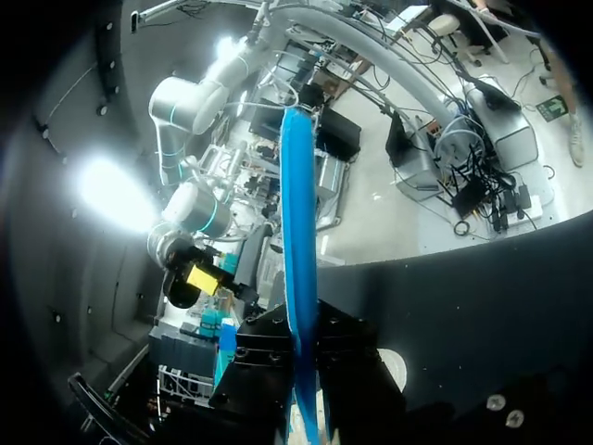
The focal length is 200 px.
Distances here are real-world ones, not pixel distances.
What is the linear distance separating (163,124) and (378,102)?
111.1 centimetres

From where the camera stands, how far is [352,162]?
1.992 meters

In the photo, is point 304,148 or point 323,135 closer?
point 304,148

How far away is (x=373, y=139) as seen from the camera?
67.86 inches

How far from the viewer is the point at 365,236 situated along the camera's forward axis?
4.611ft

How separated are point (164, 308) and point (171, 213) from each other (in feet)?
14.992

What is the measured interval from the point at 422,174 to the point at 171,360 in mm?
2333

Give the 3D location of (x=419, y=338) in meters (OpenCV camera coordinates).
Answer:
(0.138, 0.130, 0.175)

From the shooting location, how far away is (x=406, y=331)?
197 mm

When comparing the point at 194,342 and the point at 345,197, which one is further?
the point at 345,197

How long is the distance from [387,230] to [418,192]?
1.299 feet

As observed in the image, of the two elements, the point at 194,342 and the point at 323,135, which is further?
the point at 323,135

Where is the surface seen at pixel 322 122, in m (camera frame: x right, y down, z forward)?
(0.207, -1.085, 1.785)

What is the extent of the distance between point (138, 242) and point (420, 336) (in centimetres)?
382.5

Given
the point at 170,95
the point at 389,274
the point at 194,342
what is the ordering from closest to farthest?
the point at 389,274 → the point at 170,95 → the point at 194,342

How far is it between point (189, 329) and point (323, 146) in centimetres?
235.7

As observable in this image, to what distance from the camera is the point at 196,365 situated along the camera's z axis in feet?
4.221

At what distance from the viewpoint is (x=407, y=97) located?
125.9 centimetres

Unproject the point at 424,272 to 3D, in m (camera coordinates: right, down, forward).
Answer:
(0.154, 0.054, 0.208)

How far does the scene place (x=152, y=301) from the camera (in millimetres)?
3252

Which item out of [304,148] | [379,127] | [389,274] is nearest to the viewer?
[304,148]

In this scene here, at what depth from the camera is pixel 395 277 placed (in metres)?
0.250

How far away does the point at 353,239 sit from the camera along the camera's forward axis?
5.042 feet
